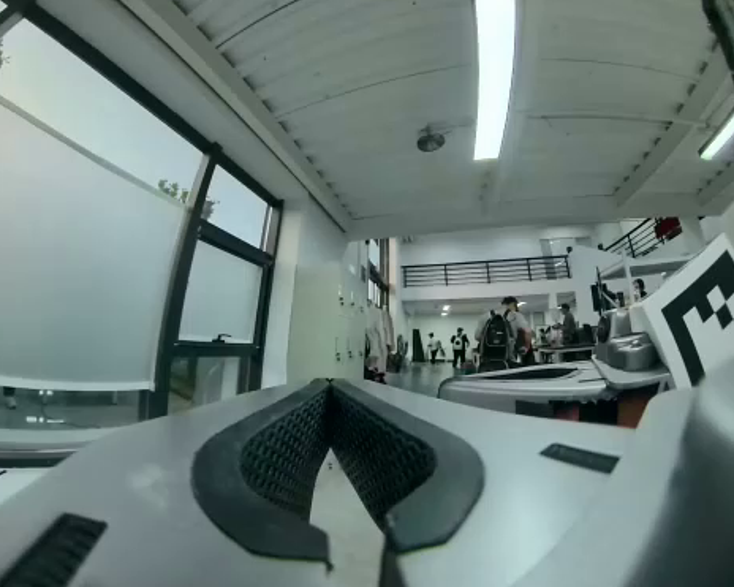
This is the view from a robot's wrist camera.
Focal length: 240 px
Question: If I'm looking through this camera, how far away is the point at (377, 127)? Roughly is fine.
Answer: 1.7 m

Question: Which one is less deep in the scene, the point at (138, 97) or the point at (285, 242)?
Answer: The point at (138, 97)

Question: Please estimate how far the point at (285, 242) lies from the point at (350, 154). Roughly is fine.
Answer: 1.1 m

Question: Tell me the distance between the camera and the point at (350, 154). Roughly is fine.
Answer: 2.1 m

Question: Quick one: depth of the point at (209, 185)? Roughly is fine.
Answer: 1.4 m

